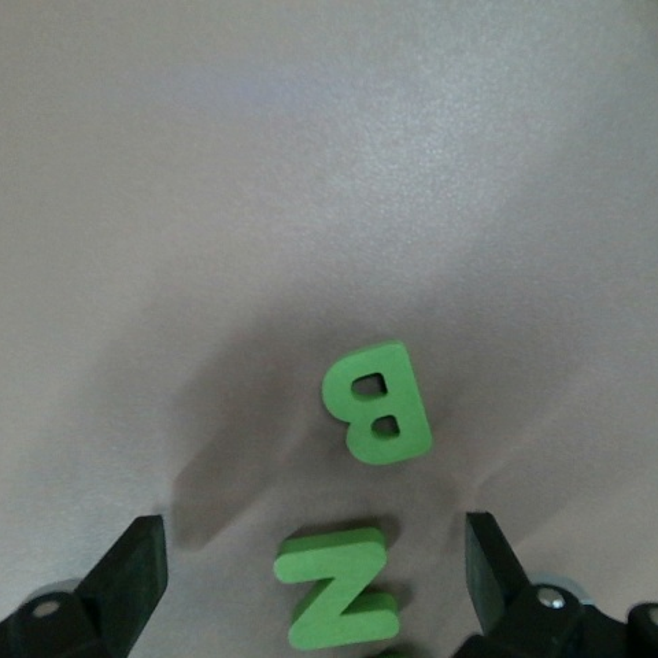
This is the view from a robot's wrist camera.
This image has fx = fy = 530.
the green letter at pixel (385, 359) span across	2.2 cm
the green letter at pixel (385, 359) longest visible dimension	3.1 cm
sensor-to-green letter at pixel (385, 359) distance	14.0 cm
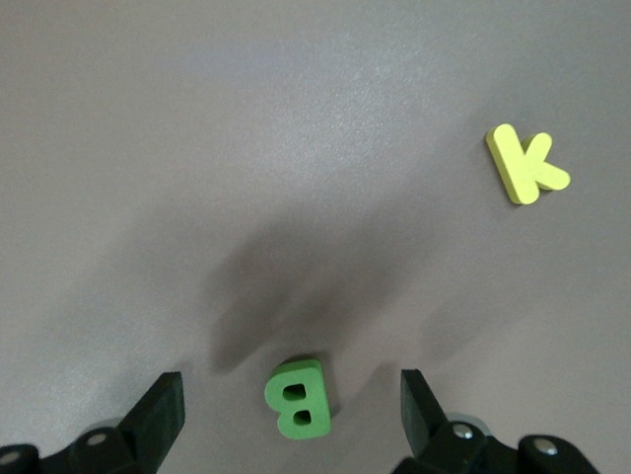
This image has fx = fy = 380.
the rounded green foam letter at pixel (294, 389) span across	2.4 cm
the rounded green foam letter at pixel (294, 389) longest visible dimension	3.3 cm
sensor-to-rounded green foam letter at pixel (294, 389) distance	16.5 cm
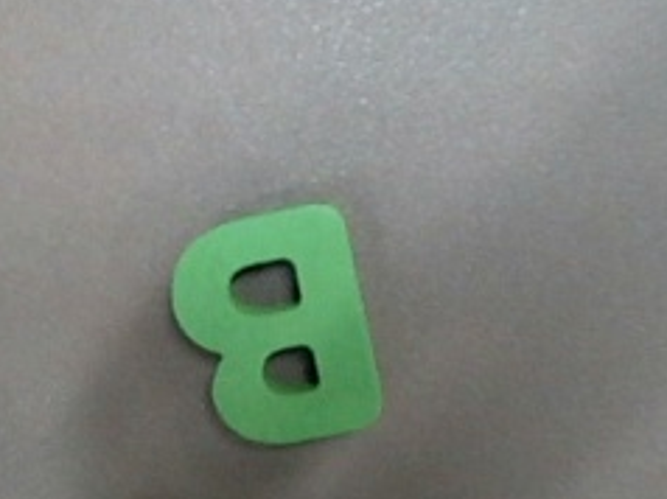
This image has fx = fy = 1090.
sensor-to-green letter at pixel (270, 410) distance	14.6 cm
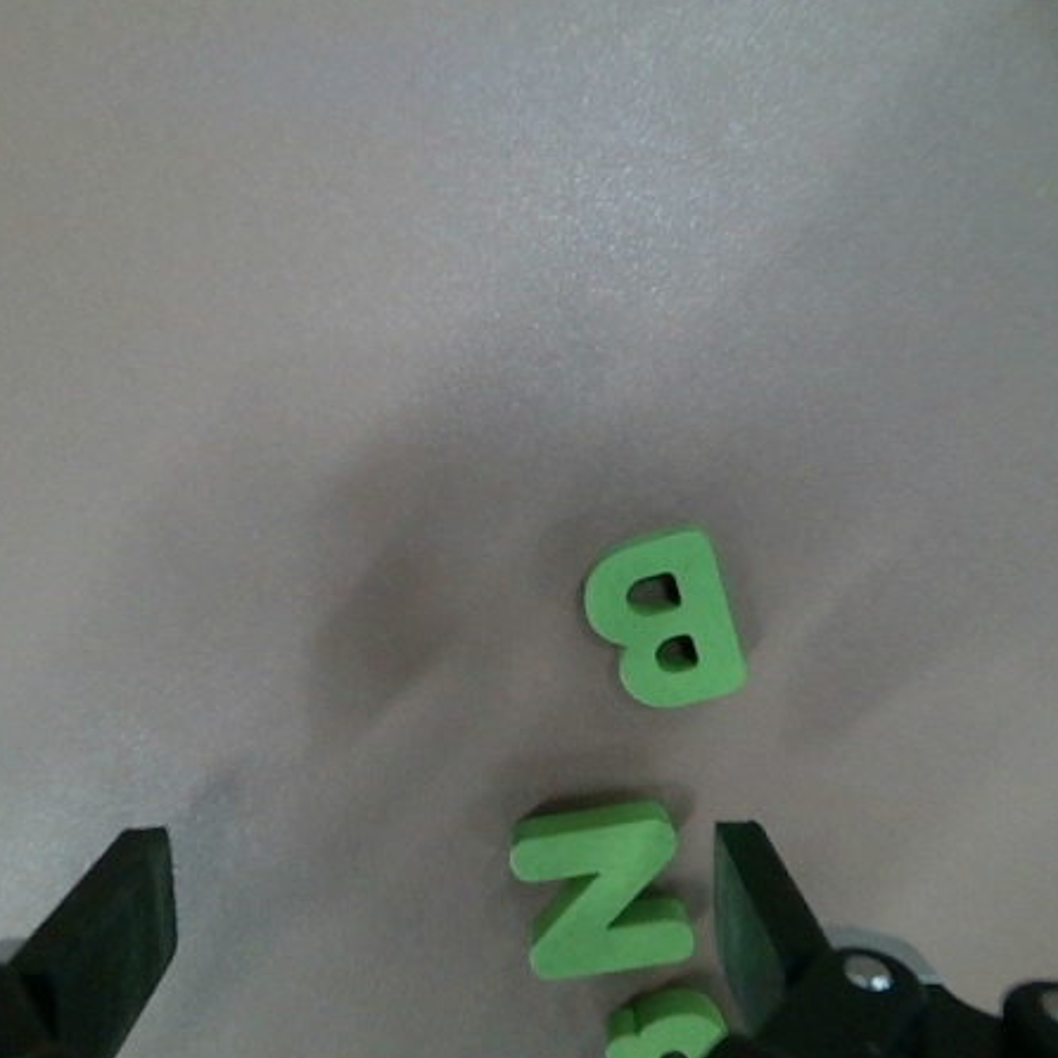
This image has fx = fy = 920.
sensor-to-green letter at pixel (677, 636) distance	17.3 cm
